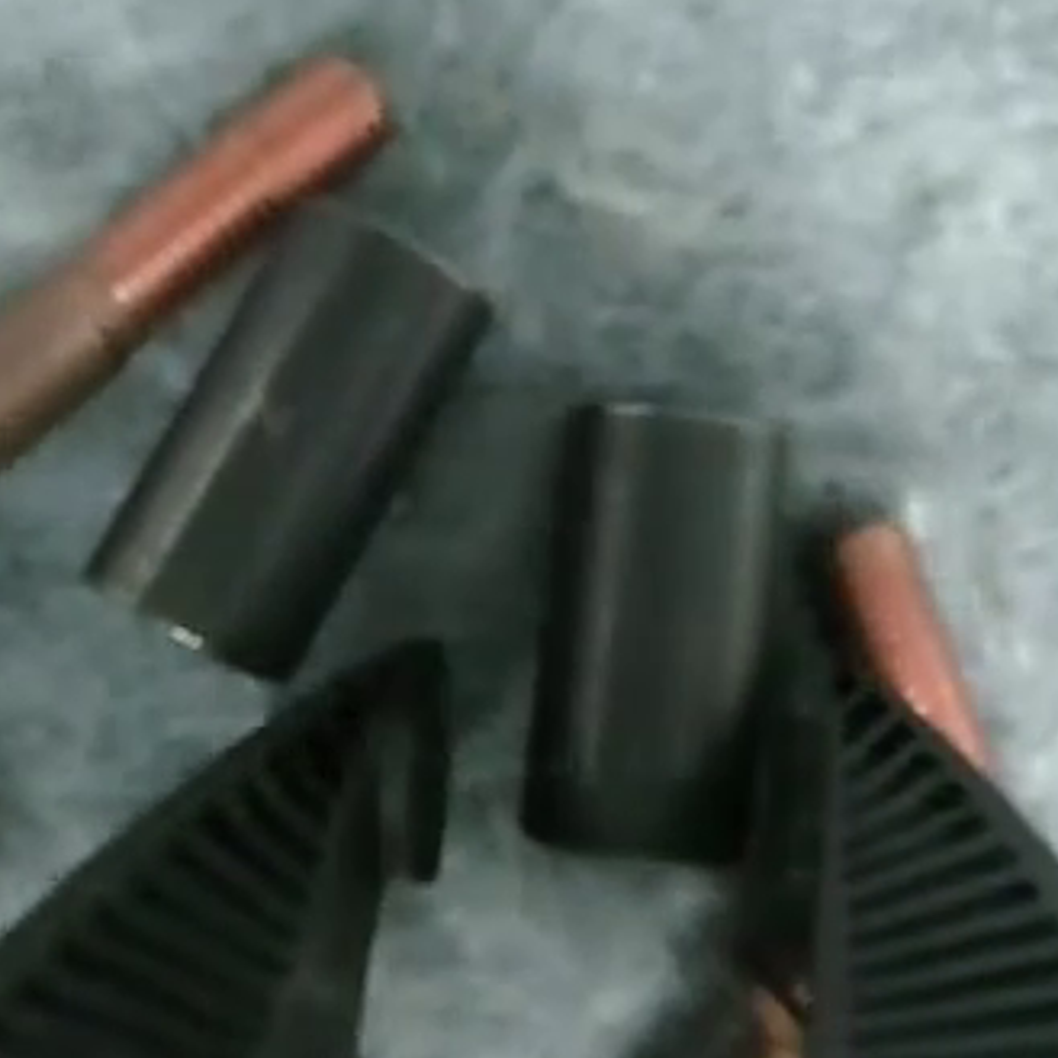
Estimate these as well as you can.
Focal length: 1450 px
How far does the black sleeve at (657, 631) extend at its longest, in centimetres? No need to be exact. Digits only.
3
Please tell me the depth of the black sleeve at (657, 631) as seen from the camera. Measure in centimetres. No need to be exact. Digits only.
11
